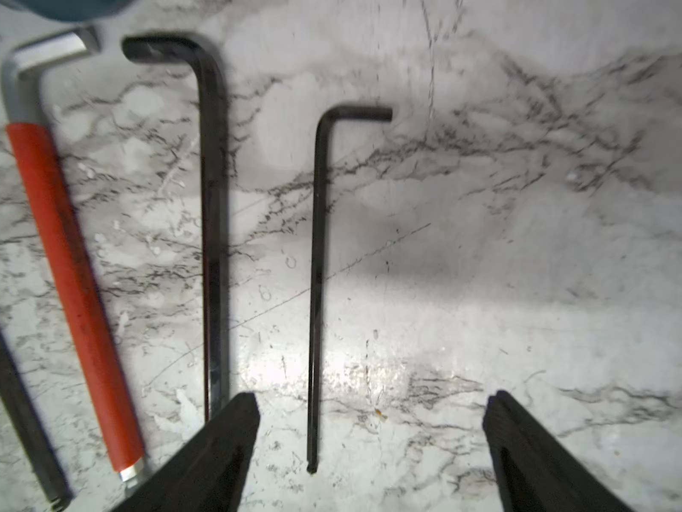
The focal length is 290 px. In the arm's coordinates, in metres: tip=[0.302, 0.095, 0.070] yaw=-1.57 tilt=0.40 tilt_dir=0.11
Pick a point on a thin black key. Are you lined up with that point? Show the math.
Thin black key: pixel (317, 289)
Where the gripper would land: (381, 344)
Error right in the picture ~ -0.034 m
Error up in the picture ~ 0.028 m
Picture right, in the arm's axes = (cos(yaw), sin(yaw)) = (cos(-1.57), sin(-1.57)) = (0.001, -1.000)
Picture up, in the arm's axes = (-sin(yaw), cos(yaw)) = (1.000, 0.001)
Move = error right * picture right + error up * picture up = -0.034 * (0.001, -1.000) + 0.028 * (1.000, 0.001) = (0.028, 0.034) m
New position = tip + move = (0.302, 0.095) + (0.028, 0.034) = (0.330, 0.129) m
Length of the move = sqrt(0.028**2 + 0.034**2) = 0.044 m
Lined up (within 0.02 m)? 0.044 >= 0.02, so no
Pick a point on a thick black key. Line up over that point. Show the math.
Thick black key: pixel (215, 222)
Where the gripper would land: (381, 344)
Error right in the picture ~ -0.084 m
Error up in the picture ~ 0.060 m
Picture right, in the arm's axes = (cos(yaw), sin(yaw)) = (cos(-1.57), sin(-1.57)) = (0.001, -1.000)
Picture up, in the arm's axes = (-sin(yaw), cos(yaw)) = (1.000, 0.001)
Move = error right * picture right + error up * picture up = -0.084 * (0.001, -1.000) + 0.060 * (1.000, 0.001) = (0.060, 0.084) m
New position = tip + move = (0.302, 0.095) + (0.060, 0.084) = (0.362, 0.179) m
Length of the move = sqrt(0.060**2 + 0.084**2) = 0.103 m
Lined up before the move (within 0.02 m)? 0.103 >= 0.02, so no
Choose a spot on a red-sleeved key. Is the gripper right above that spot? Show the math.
Red-sleeved key: pixel (66, 289)
Where the gripper would land: (381, 344)
Error right in the picture ~ -0.165 m
Error up in the picture ~ 0.027 m
Picture right, in the arm's axes = (cos(yaw), sin(yaw)) = (cos(-1.57), sin(-1.57)) = (0.001, -1.000)
Picture up, in the arm's axes = (-sin(yaw), cos(yaw)) = (1.000, 0.001)
Move = error right * picture right + error up * picture up = -0.165 * (0.001, -1.000) + 0.027 * (1.000, 0.001) = (0.027, 0.165) m
New position = tip + move = (0.302, 0.095) + (0.027, 0.165) = (0.329, 0.260) m
Length of the move = sqrt(0.027**2 + 0.165**2) = 0.167 m
Lined up (within 0.02 m)? 0.167 >= 0.02, so no
